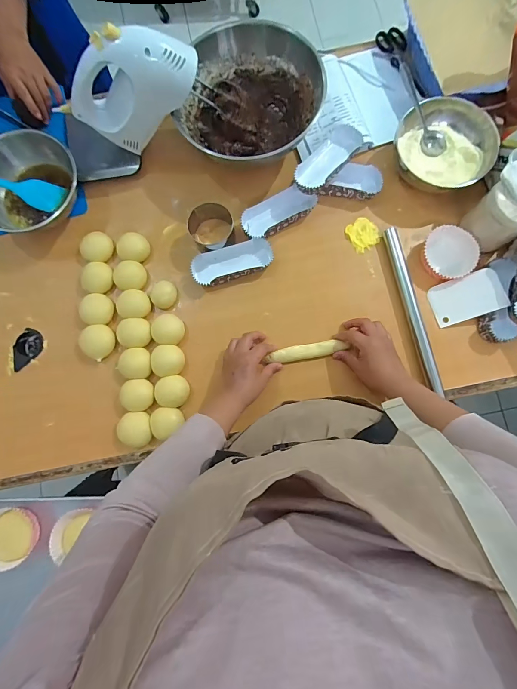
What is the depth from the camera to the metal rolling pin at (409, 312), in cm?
56.9
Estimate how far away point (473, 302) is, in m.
0.570
